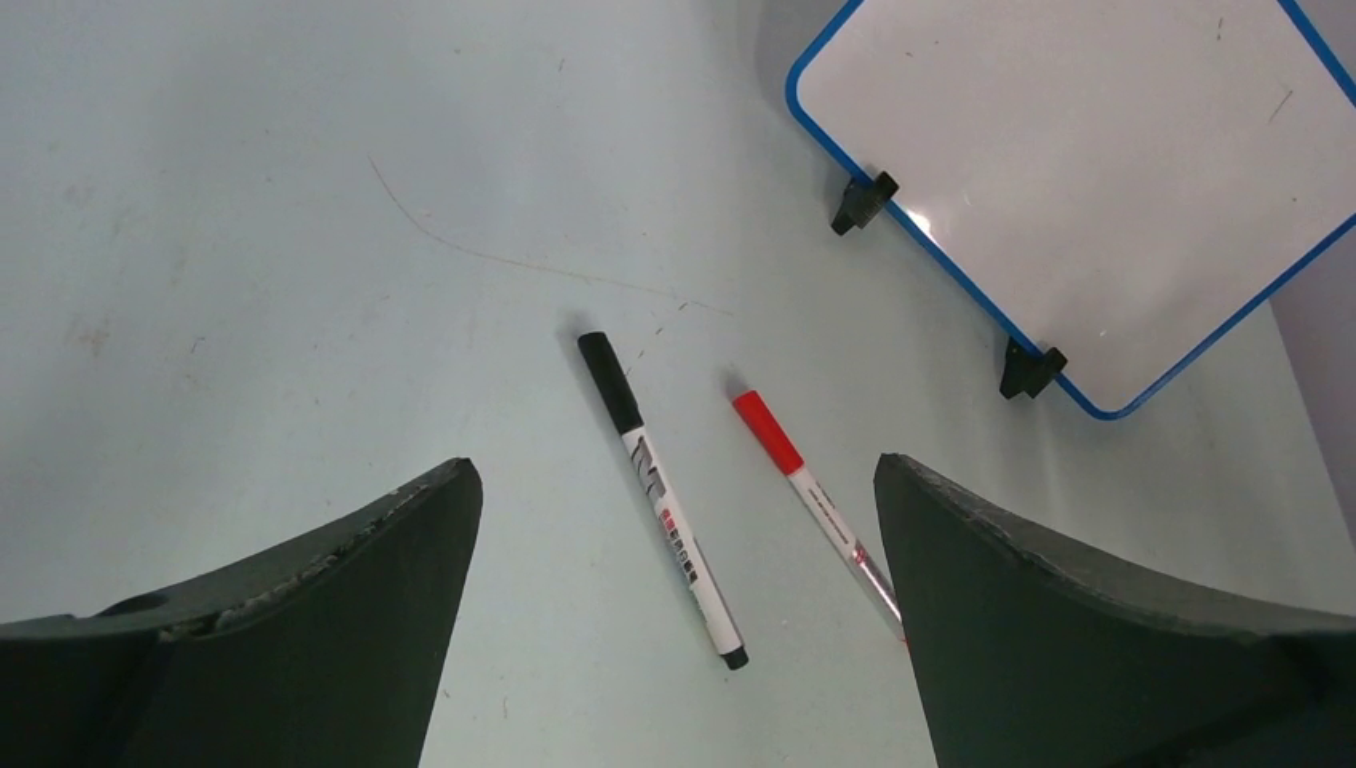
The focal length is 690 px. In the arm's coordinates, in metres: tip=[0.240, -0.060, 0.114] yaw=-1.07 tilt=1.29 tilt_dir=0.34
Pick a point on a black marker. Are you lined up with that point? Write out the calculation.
Black marker: pixel (659, 496)
Spot straight below the gripper: (518, 543)
Error right in the image: about 0.054 m
Error up in the image: about 0.022 m
Image right, in the arm's axes = (cos(yaw), sin(yaw)) = (cos(-1.07), sin(-1.07)) = (0.480, -0.877)
Image up, in the arm's axes = (-sin(yaw), cos(yaw)) = (0.877, 0.480)
Move = error right * image right + error up * image up = 0.054 * (0.480, -0.877) + 0.022 * (0.877, 0.480) = (0.045, -0.037) m
New position = tip + move = (0.240, -0.060) + (0.045, -0.037) = (0.285, -0.097) m
Distance to move = sqrt(0.045^2 + (-0.037)^2) = 0.058 m
Lined up (within 0.02 m)? 0.058 >= 0.02, so no
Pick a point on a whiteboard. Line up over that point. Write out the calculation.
Whiteboard: pixel (1088, 176)
Spot straight below the gripper: (518, 543)
Error right in the image: about 0.276 m
Error up in the image: about 0.208 m
Image right, in the arm's axes = (cos(yaw), sin(yaw)) = (cos(-1.07), sin(-1.07)) = (0.480, -0.877)
Image up, in the arm's axes = (-sin(yaw), cos(yaw)) = (0.877, 0.480)
Move = error right * image right + error up * image up = 0.276 * (0.480, -0.877) + 0.208 * (0.877, 0.480) = (0.315, -0.142) m
New position = tip + move = (0.240, -0.060) + (0.315, -0.142) = (0.555, -0.202) m
Distance to move = sqrt(0.315^2 + (-0.142)^2) = 0.346 m
Lined up before the move (within 0.02 m)? 0.346 >= 0.02, so no
